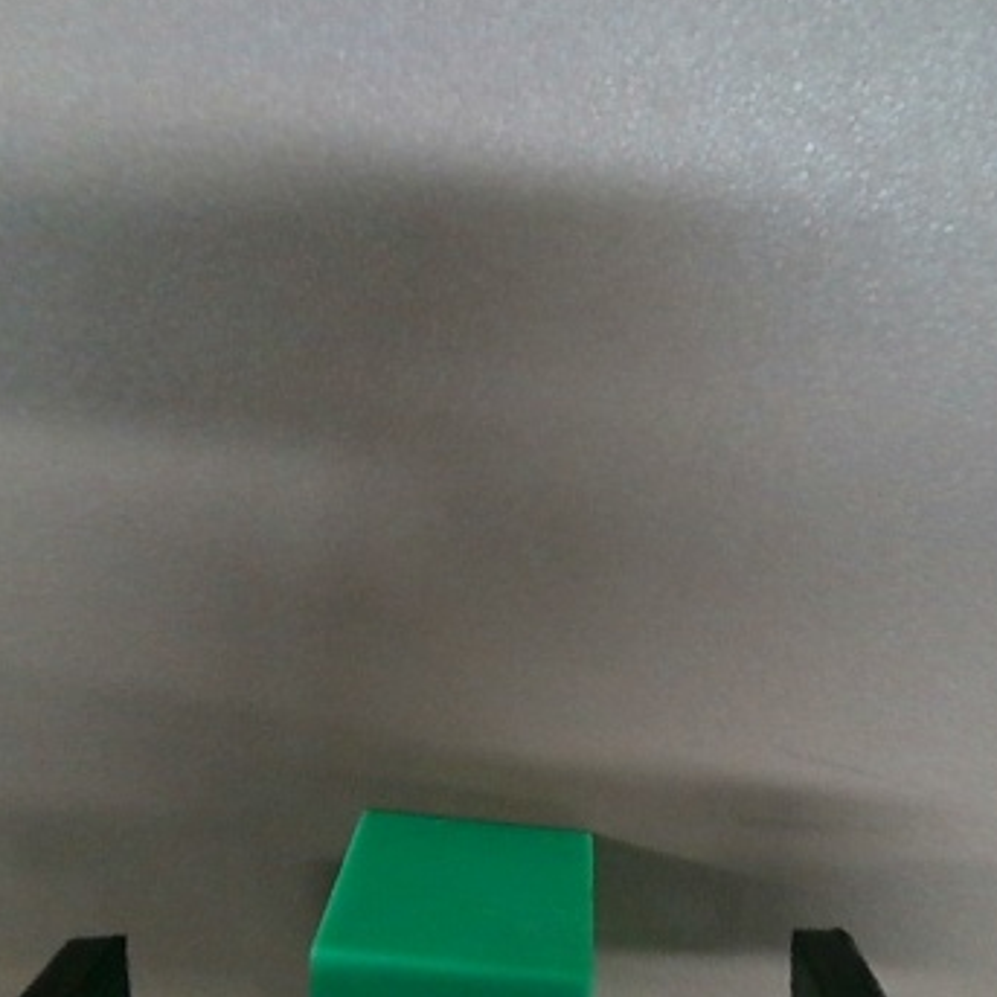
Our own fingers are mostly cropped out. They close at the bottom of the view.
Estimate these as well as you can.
- jaw tip to the green cube distance: 2.3 centimetres.
